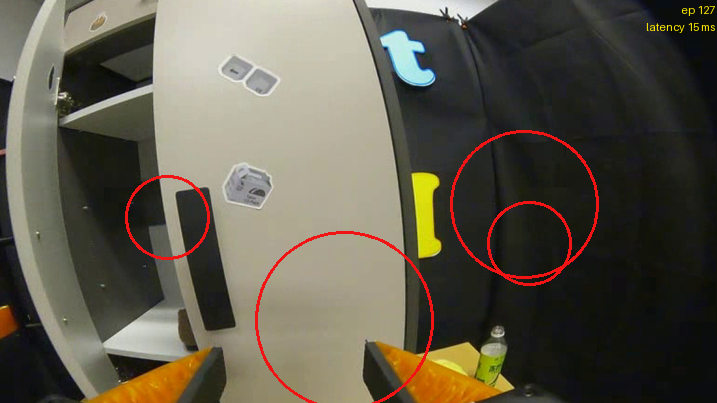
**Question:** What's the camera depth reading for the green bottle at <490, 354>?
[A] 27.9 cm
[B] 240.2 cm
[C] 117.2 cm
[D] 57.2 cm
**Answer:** [D] 57.2 cm

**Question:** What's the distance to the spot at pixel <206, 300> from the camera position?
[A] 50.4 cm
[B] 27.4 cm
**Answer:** [B] 27.4 cm

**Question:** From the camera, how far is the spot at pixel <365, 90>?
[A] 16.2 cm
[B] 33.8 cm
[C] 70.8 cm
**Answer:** [B] 33.8 cm

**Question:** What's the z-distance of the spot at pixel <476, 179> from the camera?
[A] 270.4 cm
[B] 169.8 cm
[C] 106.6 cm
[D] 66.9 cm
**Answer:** [C] 106.6 cm

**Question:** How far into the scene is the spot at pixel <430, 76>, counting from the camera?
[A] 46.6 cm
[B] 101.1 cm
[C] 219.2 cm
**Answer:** [B] 101.1 cm

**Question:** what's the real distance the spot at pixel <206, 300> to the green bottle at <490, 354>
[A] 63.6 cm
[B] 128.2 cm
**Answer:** [A] 63.6 cm

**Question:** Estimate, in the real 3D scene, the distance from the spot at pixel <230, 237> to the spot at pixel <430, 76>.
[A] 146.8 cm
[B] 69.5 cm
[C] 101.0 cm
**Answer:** [C] 101.0 cm

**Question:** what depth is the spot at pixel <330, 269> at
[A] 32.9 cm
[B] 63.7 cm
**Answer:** [A] 32.9 cm

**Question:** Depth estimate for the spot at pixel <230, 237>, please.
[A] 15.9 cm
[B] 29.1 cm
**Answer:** [B] 29.1 cm

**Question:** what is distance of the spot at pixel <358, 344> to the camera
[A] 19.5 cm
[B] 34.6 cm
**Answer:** [B] 34.6 cm

